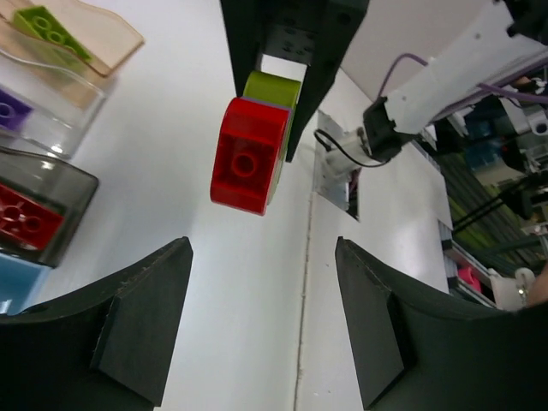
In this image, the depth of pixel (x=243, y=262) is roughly 0.427 m.
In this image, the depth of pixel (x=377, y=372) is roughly 0.094 m.
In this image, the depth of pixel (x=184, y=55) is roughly 0.476 m.
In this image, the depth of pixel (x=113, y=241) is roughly 0.326 m.
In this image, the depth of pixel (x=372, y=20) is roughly 0.709 m.
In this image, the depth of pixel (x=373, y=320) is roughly 0.097 m.
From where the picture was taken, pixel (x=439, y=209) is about 0.986 m away.
